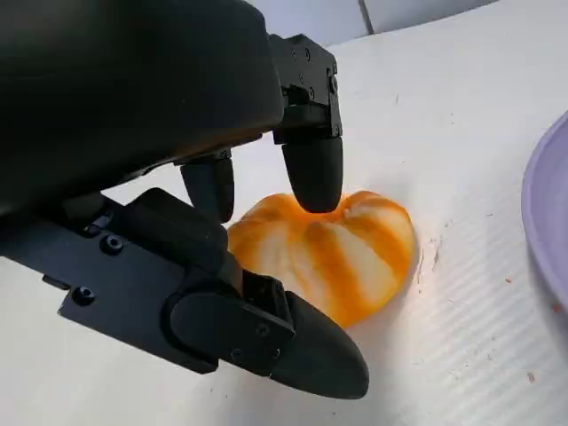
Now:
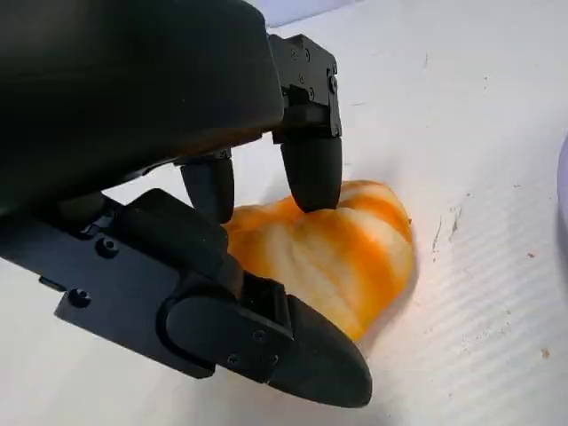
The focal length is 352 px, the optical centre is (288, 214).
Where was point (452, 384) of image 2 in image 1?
[446, 414]
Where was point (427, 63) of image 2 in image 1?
[398, 101]
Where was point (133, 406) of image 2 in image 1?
out of view
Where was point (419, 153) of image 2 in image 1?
[398, 187]
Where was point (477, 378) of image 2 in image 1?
[469, 406]
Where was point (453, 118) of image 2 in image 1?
[427, 152]
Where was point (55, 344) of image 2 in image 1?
[50, 402]
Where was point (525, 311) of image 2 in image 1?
[508, 336]
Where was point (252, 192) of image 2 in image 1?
hidden
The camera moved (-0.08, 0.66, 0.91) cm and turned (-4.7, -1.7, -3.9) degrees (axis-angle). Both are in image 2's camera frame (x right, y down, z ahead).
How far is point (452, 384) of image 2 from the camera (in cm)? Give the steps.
Same point in image 1: (446, 414)
Lens distortion: small
With the camera's turn undone = (446, 414) rotated by (4.7, 1.7, 3.9) degrees = (439, 390)
Parallax in x = 439 − 452 = -13 px
Pixels from centre = 439 − 288 = 151 px
Depth = (focal length × move right − pixels from centre × move ahead) / parallax = (352 × (-0.08) − 151 × 0.91) / (-13) = (-28.16 − 137.41) / (-13) = -165.57 / (-13) = 12.7 cm
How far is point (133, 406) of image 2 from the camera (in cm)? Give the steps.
Same point in image 1: out of view, so can't triangulate
Depth by eye ≈ 17.3 cm
